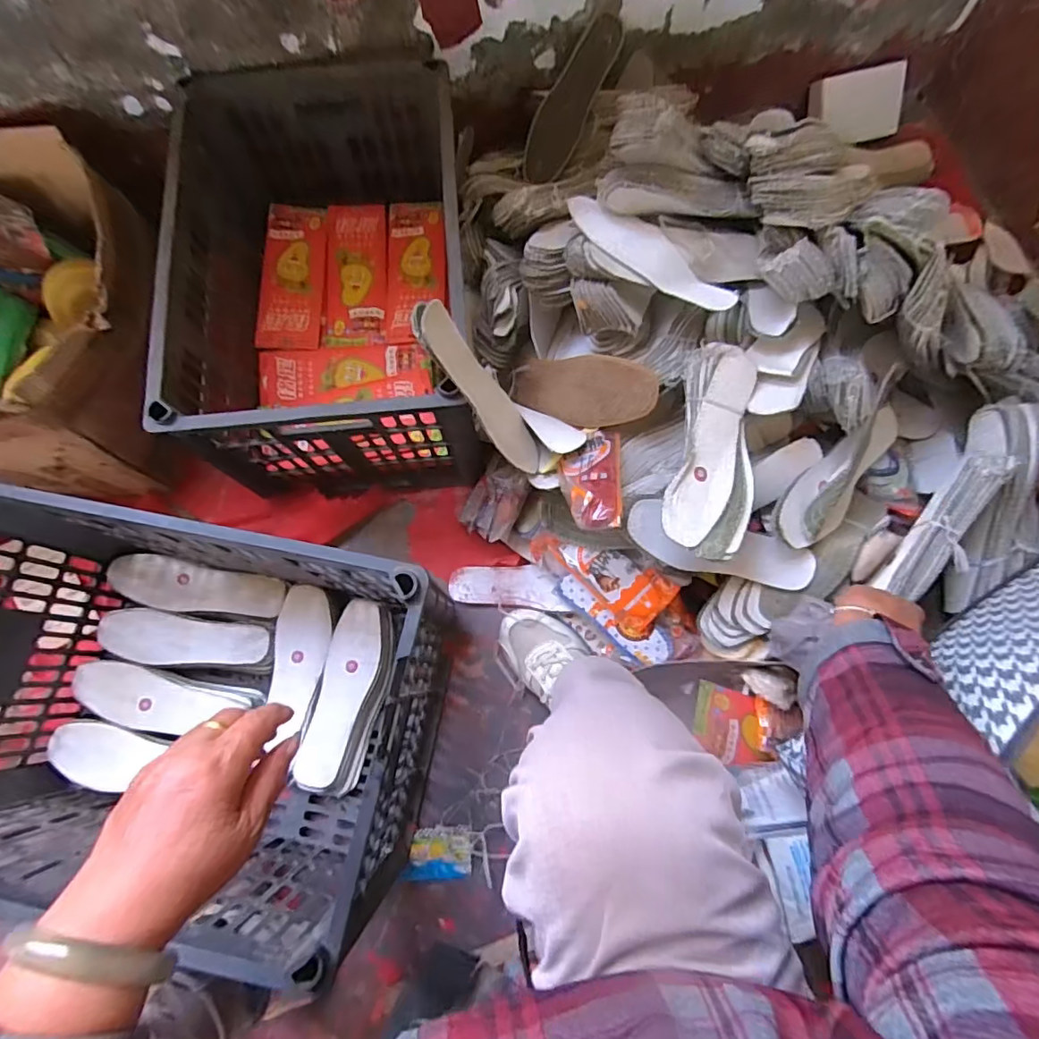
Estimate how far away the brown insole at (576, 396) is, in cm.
64.3
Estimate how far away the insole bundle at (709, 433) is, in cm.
56.5
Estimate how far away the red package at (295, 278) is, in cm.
80.8
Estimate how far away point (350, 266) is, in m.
0.814
